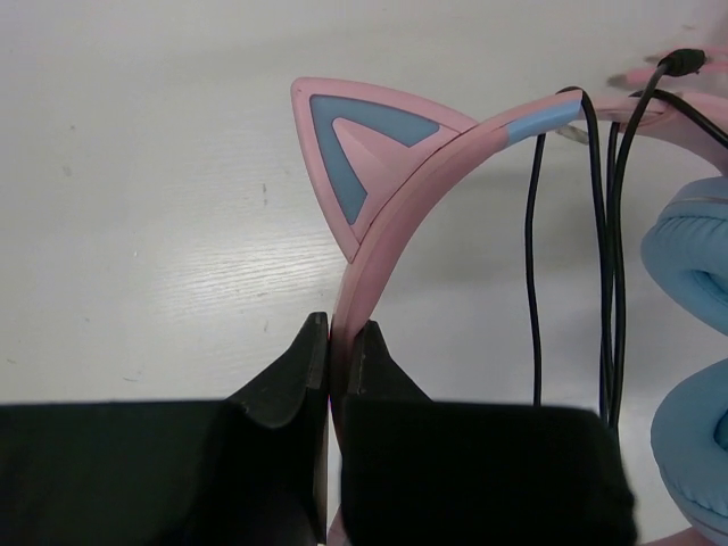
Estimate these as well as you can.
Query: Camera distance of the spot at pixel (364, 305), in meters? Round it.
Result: 0.13 m
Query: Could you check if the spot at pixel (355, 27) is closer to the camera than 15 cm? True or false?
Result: False
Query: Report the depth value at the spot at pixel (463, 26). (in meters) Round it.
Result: 0.33 m
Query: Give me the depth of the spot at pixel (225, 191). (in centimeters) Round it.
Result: 34 cm
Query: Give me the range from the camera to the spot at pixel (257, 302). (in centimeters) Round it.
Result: 34 cm
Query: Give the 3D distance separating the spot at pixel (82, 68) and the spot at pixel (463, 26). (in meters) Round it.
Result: 0.29 m
